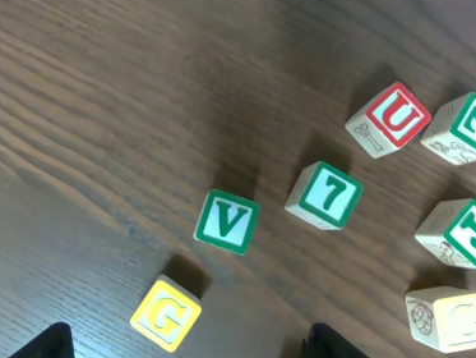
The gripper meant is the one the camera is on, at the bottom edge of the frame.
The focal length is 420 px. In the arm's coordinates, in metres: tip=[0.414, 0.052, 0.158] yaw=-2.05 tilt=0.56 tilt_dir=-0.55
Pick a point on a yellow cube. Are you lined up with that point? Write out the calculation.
Yellow cube: at (170, 310)
Going straight down, the gripper lands at: (172, 287)
Gap right in the image ≈ 0.000 m
Gap up in the image ≈ -0.013 m
Image right, in the arm's axes = (cos(yaw), sin(yaw)) = (cos(-2.05), sin(-2.05)) = (-0.461, -0.887)
Image up, in the arm's axes = (-sin(yaw), cos(yaw)) = (0.887, -0.461)
Move = gap right × image right + gap up × image up = 0.000 × (-0.461, -0.887) + (-0.013) × (0.887, -0.461) = (-0.012, 0.006) m
Target = tip + move = (0.414, 0.052) + (-0.012, 0.006) = (0.402, 0.058) m
Distance to move = √((-0.012)² + 0.006²) = 0.013 m
Lined up (within 0.02 m)? 0.013 < 0.02, so yes
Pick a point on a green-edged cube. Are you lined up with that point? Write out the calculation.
Green-edged cube: at (229, 214)
Going straight down, the gripper lands at: (172, 287)
Gap right in the image ≈ 0.032 m
Gap up in the image ≈ 0.041 m
Image right, in the arm's axes = (cos(yaw), sin(yaw)) = (cos(-2.05), sin(-2.05)) = (-0.461, -0.887)
Image up, in the arm's axes = (-sin(yaw), cos(yaw)) = (0.887, -0.461)
Move = gap right × image right + gap up × image up = 0.032 × (-0.461, -0.887) + 0.041 × (0.887, -0.461) = (0.022, -0.047) m
Target = tip + move = (0.414, 0.052) + (0.022, -0.047) = (0.436, 0.005) m
Distance to move = √(0.022² + (-0.047)²) = 0.052 m
Lined up (within 0.02 m)? 0.052 ≥ 0.02, so no
